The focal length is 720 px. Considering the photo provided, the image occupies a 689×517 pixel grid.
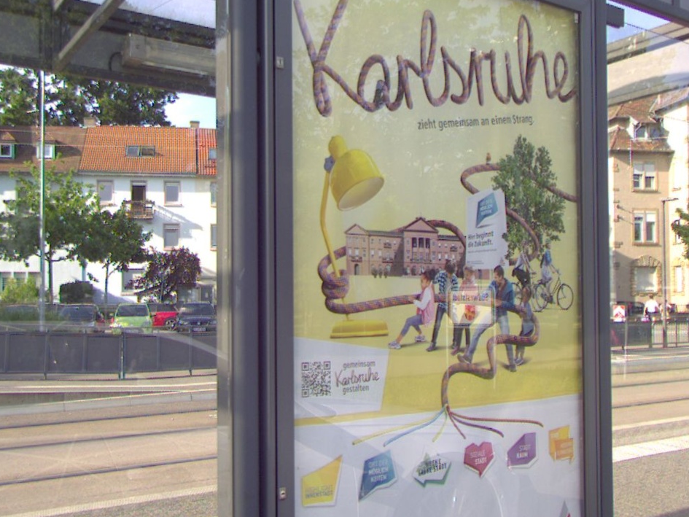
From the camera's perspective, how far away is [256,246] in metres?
1.58

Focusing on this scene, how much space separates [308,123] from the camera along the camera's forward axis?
1892 millimetres

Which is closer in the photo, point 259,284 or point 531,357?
point 259,284

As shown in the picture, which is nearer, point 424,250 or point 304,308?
point 304,308

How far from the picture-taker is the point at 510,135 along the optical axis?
2.32 m

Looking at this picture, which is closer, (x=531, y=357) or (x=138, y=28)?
(x=138, y=28)

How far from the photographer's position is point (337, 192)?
1936 millimetres

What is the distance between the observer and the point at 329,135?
1942 millimetres

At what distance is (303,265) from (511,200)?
90cm

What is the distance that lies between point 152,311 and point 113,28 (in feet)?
1.98

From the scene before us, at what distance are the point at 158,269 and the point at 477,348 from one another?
103 cm

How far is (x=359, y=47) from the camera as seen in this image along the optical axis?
1910 mm

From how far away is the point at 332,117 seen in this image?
5.98ft

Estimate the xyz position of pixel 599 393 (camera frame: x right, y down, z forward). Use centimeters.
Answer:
(401, 207, 1181)

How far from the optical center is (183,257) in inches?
65.1

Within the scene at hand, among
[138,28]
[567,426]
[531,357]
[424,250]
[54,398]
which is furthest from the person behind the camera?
[54,398]

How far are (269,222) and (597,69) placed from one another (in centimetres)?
142

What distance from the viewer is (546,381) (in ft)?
43.3

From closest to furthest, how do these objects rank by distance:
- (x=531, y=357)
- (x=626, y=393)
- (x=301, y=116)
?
(x=301, y=116) → (x=531, y=357) → (x=626, y=393)

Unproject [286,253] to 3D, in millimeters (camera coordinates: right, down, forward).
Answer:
(-138, -11, 1664)

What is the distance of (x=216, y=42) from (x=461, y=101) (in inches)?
32.3

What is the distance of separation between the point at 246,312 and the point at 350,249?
1.11ft

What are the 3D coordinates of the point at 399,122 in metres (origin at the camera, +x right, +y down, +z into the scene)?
(0.15, -0.37, 2.05)
